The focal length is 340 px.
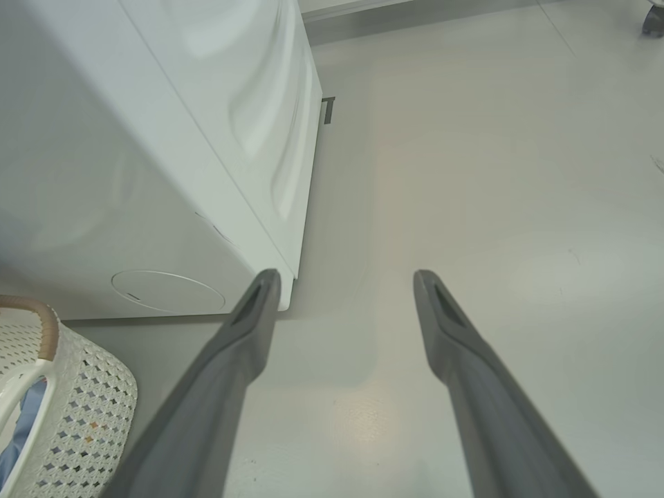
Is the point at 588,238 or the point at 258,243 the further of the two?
the point at 588,238

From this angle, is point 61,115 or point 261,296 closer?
point 261,296

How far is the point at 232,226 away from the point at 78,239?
12.9 cm

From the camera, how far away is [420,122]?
0.62 m

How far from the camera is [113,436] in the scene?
1.101 feet

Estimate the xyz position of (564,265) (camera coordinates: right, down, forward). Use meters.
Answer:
(0.268, 0.019, 0.388)

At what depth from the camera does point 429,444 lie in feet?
0.99

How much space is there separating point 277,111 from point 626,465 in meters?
0.49

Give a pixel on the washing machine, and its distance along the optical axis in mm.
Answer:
[98,138], 198 mm

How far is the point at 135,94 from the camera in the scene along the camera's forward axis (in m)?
0.19

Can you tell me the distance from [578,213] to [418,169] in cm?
22.6

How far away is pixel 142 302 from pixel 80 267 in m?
0.08

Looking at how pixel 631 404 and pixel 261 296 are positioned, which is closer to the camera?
pixel 261 296

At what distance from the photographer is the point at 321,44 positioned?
37.01 inches

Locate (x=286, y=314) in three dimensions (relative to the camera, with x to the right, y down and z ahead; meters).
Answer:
(-0.059, 0.085, 0.432)

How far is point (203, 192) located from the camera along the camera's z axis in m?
0.25

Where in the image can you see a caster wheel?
(658, 14)

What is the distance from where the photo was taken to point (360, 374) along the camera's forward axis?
361 millimetres

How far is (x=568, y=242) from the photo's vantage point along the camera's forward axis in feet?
1.33
